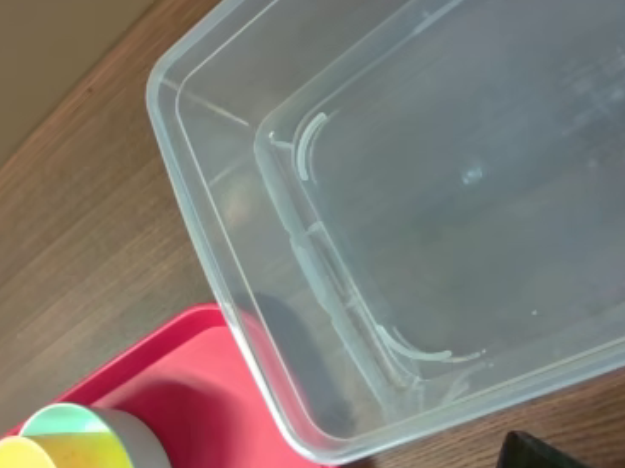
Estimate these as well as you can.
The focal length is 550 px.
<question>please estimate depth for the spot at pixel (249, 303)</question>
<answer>21.7 cm.</answer>
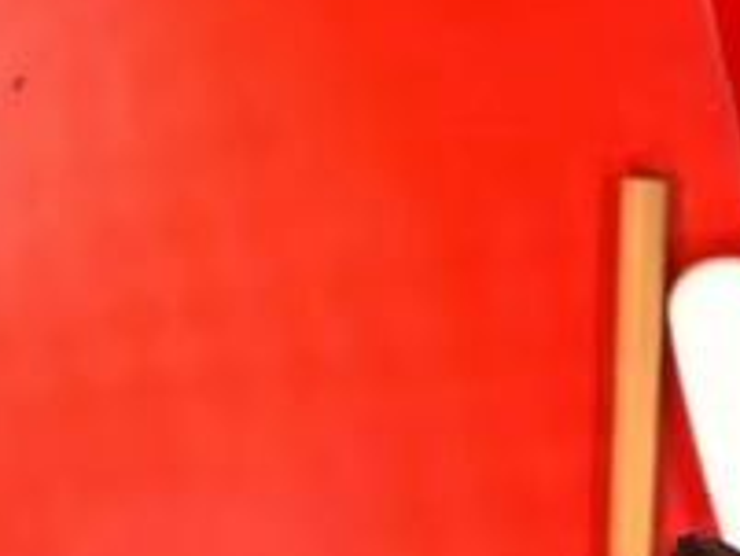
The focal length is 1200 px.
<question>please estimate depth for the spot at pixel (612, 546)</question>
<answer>26.7 cm.</answer>
